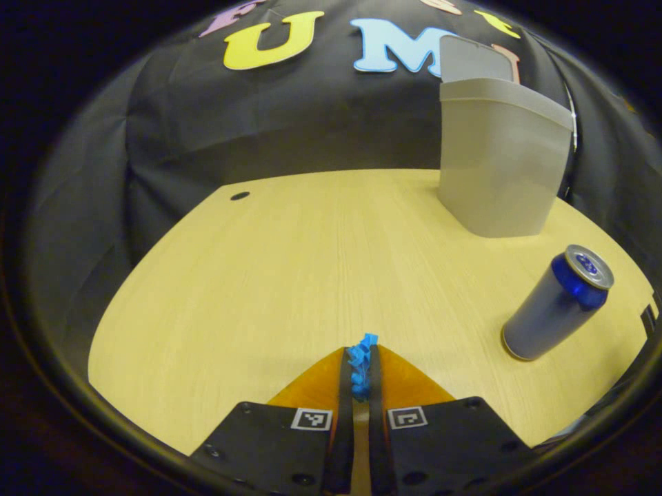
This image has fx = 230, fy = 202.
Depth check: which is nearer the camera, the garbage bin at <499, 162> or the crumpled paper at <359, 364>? The crumpled paper
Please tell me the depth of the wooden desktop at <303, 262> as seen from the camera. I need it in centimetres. 30.8 centimetres
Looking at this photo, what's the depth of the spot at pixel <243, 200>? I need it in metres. 0.556 metres
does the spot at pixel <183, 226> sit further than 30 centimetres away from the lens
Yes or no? Yes
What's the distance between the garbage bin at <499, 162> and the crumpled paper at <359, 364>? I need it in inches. 13.8 inches
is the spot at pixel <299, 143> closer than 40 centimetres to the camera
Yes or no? No
